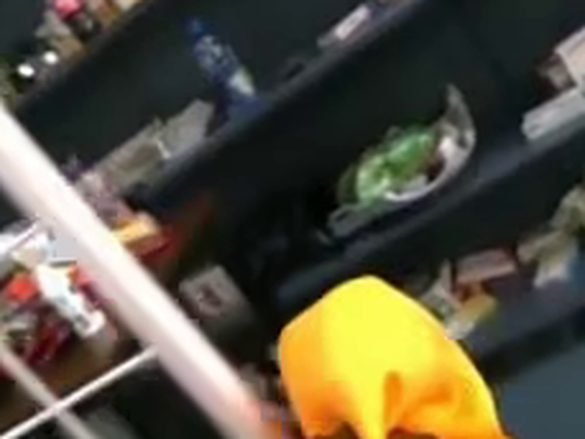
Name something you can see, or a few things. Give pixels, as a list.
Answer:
- orange cloth [387,381]

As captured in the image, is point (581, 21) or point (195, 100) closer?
point (581, 21)

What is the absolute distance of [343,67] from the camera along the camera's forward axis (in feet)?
6.204

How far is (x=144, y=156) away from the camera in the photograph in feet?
6.511

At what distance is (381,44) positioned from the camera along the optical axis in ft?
6.073

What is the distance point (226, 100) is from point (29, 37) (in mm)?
523

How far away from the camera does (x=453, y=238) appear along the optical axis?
2.056 m

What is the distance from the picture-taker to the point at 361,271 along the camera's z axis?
1912mm

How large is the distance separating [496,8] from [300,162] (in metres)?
0.570

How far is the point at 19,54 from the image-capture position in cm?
189.4

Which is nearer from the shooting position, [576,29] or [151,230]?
[151,230]

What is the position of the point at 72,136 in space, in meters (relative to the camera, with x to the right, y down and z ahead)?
(-0.534, -0.201, 2.083)

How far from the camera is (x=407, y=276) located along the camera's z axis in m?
2.116

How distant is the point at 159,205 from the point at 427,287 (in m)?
0.678

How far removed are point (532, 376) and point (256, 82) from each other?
36.47 inches

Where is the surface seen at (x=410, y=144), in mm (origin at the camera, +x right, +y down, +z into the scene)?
(244, -154, 1727)

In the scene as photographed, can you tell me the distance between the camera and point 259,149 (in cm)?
201.2
